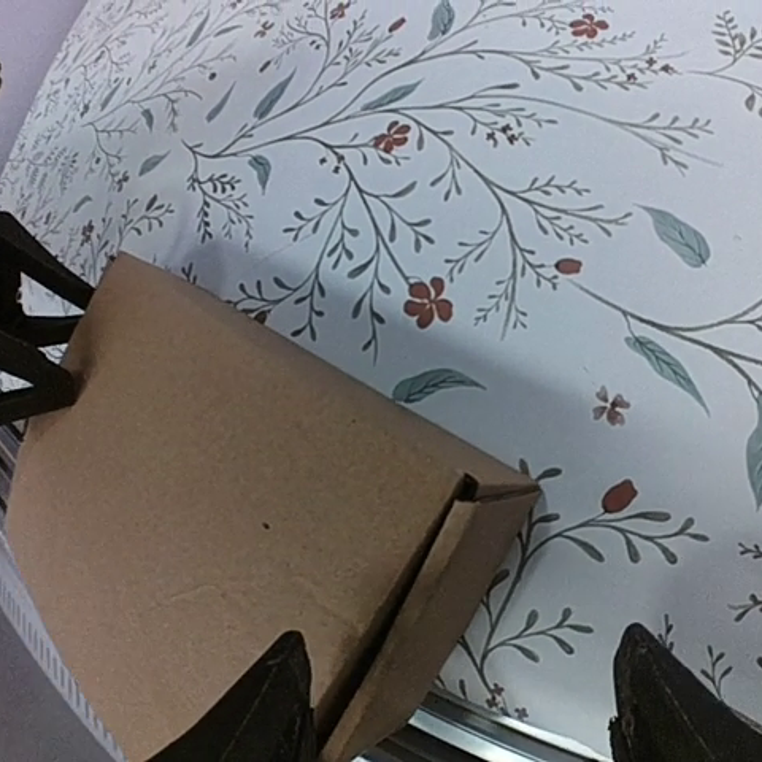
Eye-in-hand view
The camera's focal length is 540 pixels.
Operator: Which ways, and how much each, should the gripper shift so its fingertips land on the paper box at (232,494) in centimetres? A rough figure will do.
Robot: 6 cm to the left, 0 cm up, 4 cm forward
